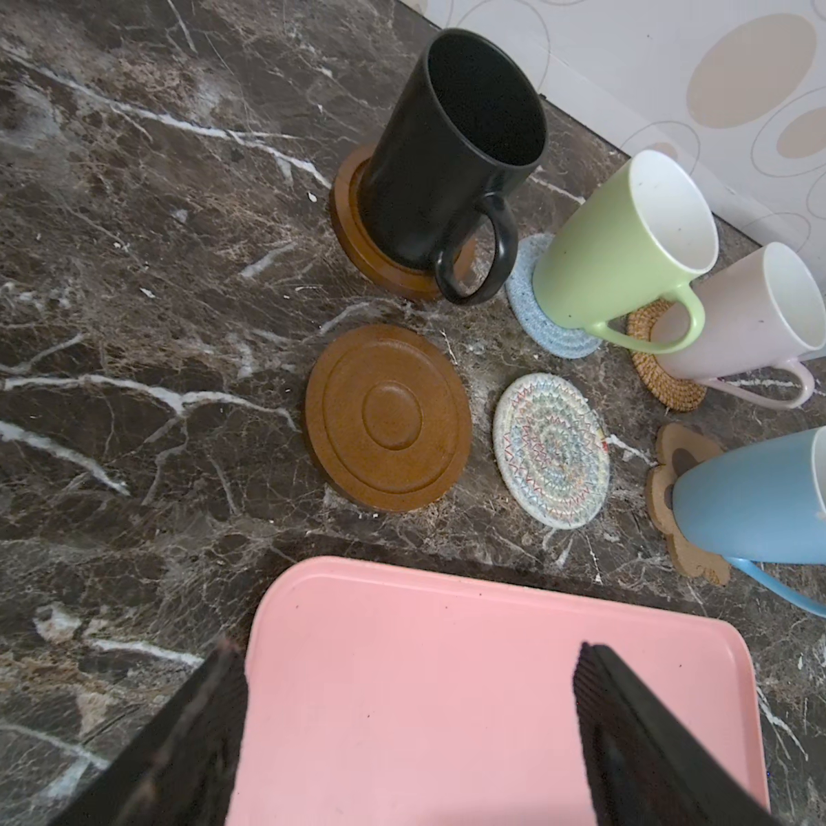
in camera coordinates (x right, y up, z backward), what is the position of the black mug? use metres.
(0.025, 0.123, -0.232)

